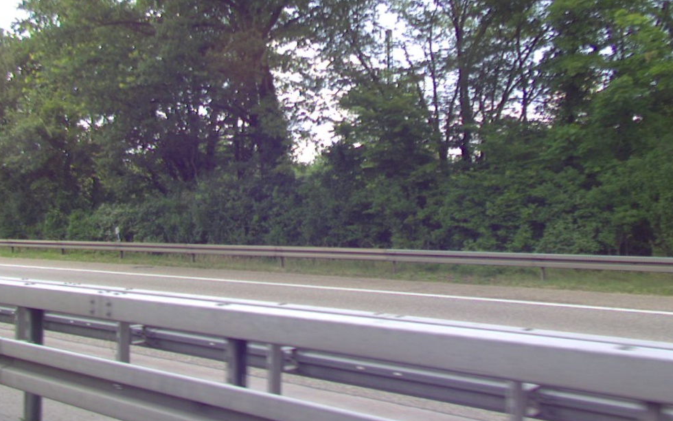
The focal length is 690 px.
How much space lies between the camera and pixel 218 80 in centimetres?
2326

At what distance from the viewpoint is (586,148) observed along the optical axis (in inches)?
735

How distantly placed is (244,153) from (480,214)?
1937 cm

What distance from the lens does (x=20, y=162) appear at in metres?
32.8

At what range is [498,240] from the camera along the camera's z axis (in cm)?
2012

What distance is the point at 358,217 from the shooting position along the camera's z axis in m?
23.0

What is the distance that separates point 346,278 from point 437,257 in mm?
2850

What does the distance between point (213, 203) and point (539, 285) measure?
13.6 meters

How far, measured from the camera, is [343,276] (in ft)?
64.7

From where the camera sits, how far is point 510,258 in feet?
55.5

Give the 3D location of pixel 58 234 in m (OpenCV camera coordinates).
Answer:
(-13.63, 1.17, 32.50)

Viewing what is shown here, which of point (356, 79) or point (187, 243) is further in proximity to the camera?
point (187, 243)

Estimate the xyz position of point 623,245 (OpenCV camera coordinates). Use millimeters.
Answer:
(7280, 864, 18296)

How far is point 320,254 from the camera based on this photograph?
2428 centimetres

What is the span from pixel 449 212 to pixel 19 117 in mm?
27995

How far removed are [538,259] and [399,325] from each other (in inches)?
244

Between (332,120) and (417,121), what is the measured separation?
10.9 feet

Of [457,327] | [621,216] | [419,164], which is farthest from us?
[419,164]

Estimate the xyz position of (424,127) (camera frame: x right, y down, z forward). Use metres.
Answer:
(2.66, -2.45, 21.31)

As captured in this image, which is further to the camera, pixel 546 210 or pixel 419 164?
pixel 419 164

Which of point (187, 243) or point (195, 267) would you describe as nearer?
point (195, 267)

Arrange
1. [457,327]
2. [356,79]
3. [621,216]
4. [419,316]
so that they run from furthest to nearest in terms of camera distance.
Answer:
1. [356,79]
2. [621,216]
3. [419,316]
4. [457,327]

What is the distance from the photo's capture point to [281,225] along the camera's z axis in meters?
24.6
